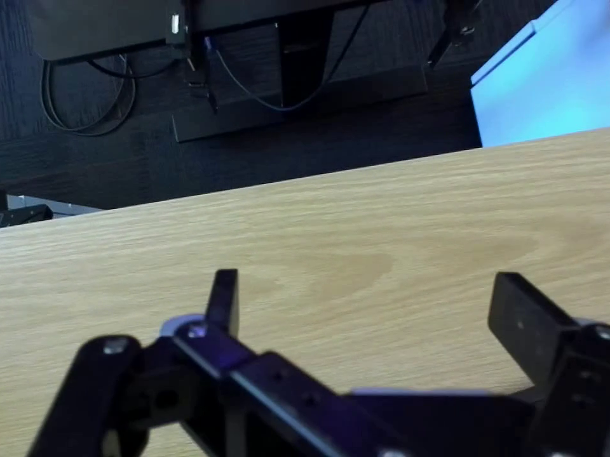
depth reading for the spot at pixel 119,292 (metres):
0.415
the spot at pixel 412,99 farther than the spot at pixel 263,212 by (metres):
0.774
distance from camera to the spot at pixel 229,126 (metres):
1.145
